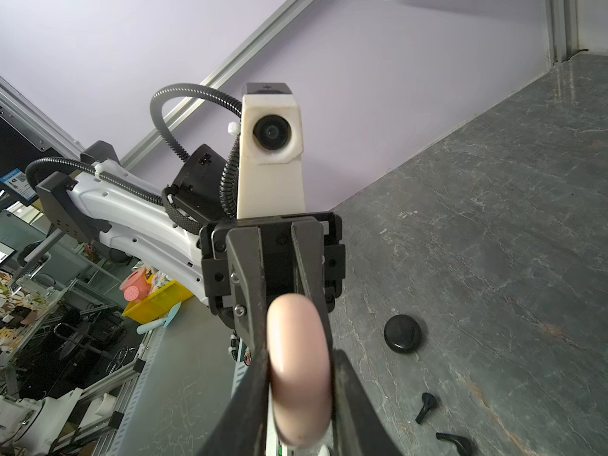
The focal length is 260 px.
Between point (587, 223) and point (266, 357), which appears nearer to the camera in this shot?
point (266, 357)

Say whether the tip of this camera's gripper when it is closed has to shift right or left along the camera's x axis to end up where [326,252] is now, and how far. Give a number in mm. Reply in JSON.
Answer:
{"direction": "right", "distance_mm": 19}

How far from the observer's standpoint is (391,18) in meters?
0.503

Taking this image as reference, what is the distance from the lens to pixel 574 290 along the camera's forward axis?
29.0 centimetres

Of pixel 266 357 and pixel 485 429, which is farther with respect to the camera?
pixel 485 429

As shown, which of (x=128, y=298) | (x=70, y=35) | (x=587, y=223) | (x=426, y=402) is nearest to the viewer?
(x=426, y=402)

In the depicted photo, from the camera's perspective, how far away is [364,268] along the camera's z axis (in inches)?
19.06

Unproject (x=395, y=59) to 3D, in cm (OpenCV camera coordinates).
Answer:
(19.4, -33.8, 53.9)

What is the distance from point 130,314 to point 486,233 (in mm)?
1006

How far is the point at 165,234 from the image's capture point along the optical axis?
12.65 inches

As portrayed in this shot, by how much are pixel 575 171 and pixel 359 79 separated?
396 millimetres

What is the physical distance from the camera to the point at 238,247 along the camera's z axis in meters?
0.149

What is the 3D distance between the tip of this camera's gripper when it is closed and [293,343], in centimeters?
1.5

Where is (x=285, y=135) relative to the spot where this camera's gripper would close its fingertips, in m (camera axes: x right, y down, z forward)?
(-0.007, -0.096, 0.046)

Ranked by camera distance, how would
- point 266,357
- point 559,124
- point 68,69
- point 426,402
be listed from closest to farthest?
point 266,357 → point 426,402 → point 559,124 → point 68,69

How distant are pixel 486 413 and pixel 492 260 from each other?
17.8 centimetres

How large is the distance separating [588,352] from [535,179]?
244 mm

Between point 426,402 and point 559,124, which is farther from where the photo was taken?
point 559,124

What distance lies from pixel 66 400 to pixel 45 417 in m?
0.052

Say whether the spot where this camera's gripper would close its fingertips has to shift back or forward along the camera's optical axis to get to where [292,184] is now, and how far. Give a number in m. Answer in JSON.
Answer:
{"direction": "forward", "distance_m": 0.079}

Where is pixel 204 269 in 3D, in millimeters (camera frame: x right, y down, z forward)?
(-68, 26, 173)

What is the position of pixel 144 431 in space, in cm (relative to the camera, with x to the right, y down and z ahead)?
(-34.4, 40.9, 55.8)

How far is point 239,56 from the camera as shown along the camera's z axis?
1.674ft

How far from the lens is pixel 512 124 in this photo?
49.2 centimetres

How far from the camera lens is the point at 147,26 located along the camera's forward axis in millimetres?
489

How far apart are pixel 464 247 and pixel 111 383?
965 millimetres

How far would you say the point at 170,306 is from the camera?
0.827 meters
